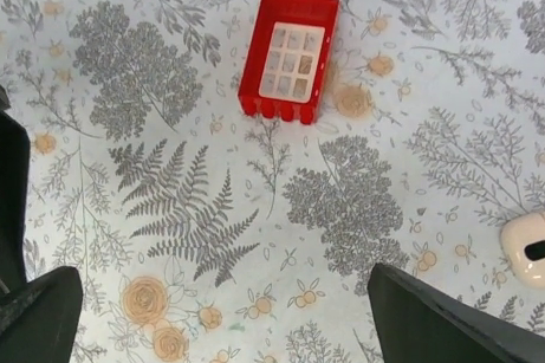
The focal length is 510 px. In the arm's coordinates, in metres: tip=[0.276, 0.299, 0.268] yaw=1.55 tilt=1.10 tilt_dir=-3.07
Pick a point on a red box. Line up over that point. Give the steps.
Red box: at (297, 18)
Going straight down, the gripper lands at: (285, 309)
Offset right in the image ≈ 0.017 m
Offset up in the image ≈ 0.245 m
Image right, in the arm's axes = (cos(yaw), sin(yaw)) = (cos(1.55), sin(1.55)) = (0.021, 1.000)
Image up, in the arm's axes = (-sin(yaw), cos(yaw)) = (-1.000, 0.021)
Move = offset right × image right + offset up × image up = 0.017 × (0.021, 1.000) + 0.245 × (-1.000, 0.021) = (-0.245, 0.022) m
Target = tip + move = (0.276, 0.299) + (-0.245, 0.022) = (0.031, 0.321) m
Length of the move = √((-0.245)² + 0.022²) = 0.246 m
Lined up before moving (within 0.02 m)? 0.246 ≥ 0.02, so no
